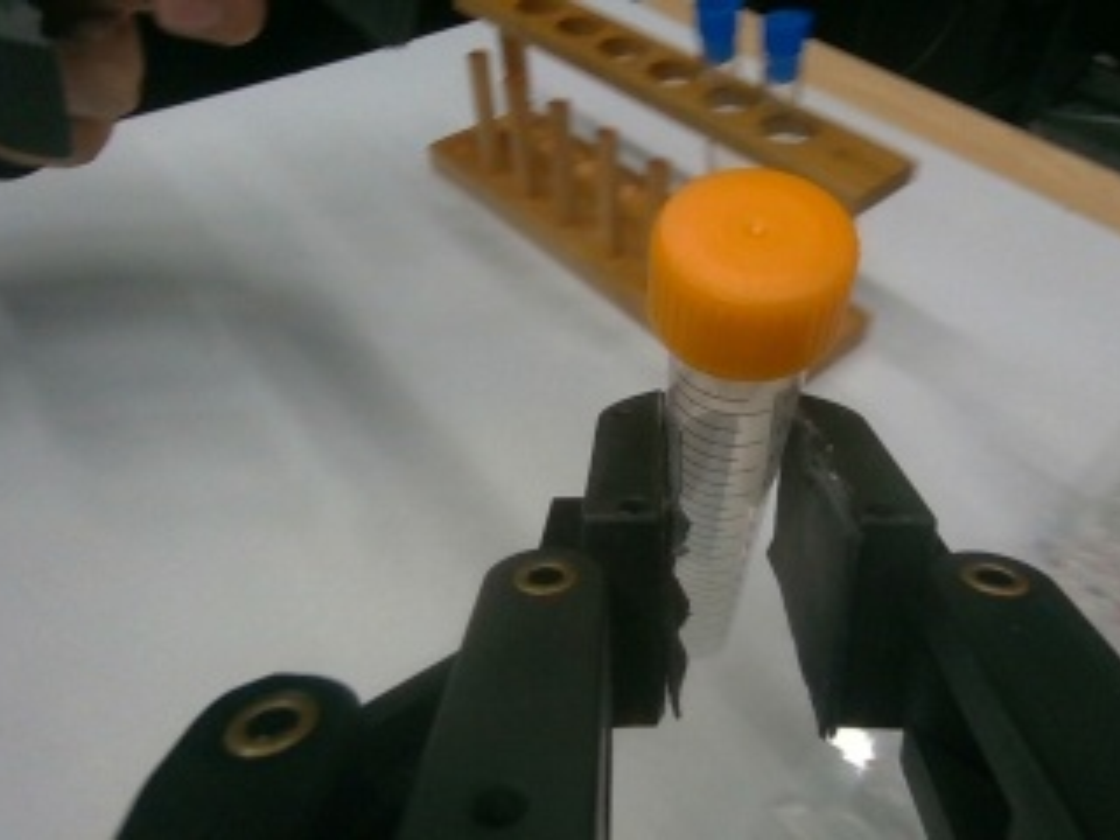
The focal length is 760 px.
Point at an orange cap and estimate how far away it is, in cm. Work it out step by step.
Pixel: (757, 236)
Edges: (752, 169), (752, 379)
Size in pixels = 379 − 169 = 210 px
Actual size ≈ 1.8 cm
Depth = focal length × actual size ÷ size in pixels = 760 × 1.8 ÷ 210 = 6.5 cm
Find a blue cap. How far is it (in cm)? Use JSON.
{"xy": [782, 47], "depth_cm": 25.7}
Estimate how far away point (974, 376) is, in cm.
31.7
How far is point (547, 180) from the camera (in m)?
0.375
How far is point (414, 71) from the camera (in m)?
0.489
